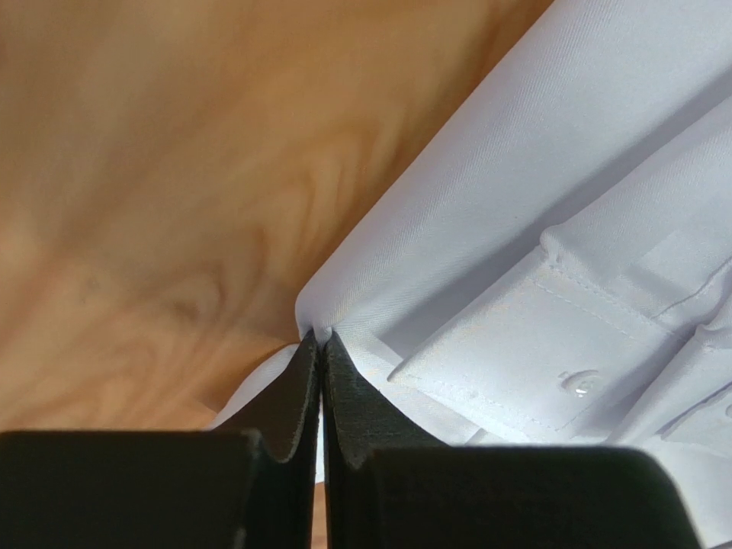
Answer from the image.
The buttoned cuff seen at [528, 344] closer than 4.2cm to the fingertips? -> nope
